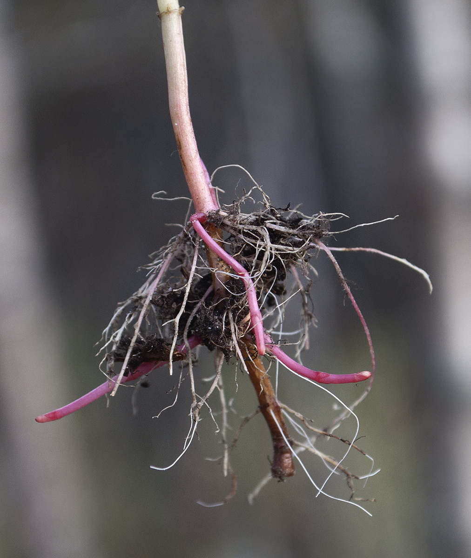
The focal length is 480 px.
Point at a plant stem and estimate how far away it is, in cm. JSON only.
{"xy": [266, 409], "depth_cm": 8.8}
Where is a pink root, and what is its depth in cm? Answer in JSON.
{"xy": [111, 385], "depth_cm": 7.9}
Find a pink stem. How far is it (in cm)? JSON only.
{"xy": [182, 105], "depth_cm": 7.8}
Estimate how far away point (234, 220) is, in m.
0.081
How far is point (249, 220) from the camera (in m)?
0.082
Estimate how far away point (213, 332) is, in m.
0.078
